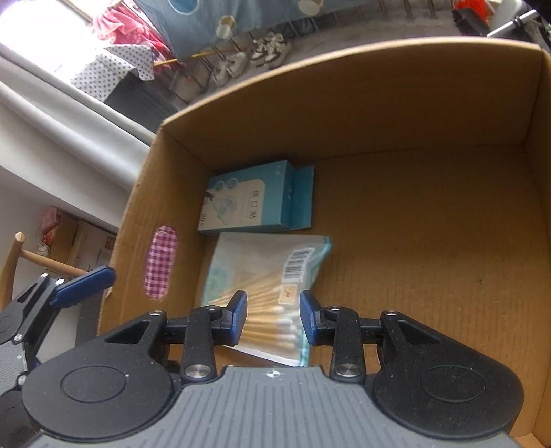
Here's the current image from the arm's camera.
less depth (point column 475, row 226 vs point column 143, row 222): point column 475, row 226
point column 208, row 39 vs point column 431, row 217 nearer: point column 431, row 217
point column 463, row 241 distance to camera (mm): 166
front-most of point column 314, row 91, point column 185, row 192: point column 314, row 91
point column 431, row 217 to point column 314, row 91 dist (mm): 138
distance point column 185, row 192 to point column 463, row 241 (mm): 277
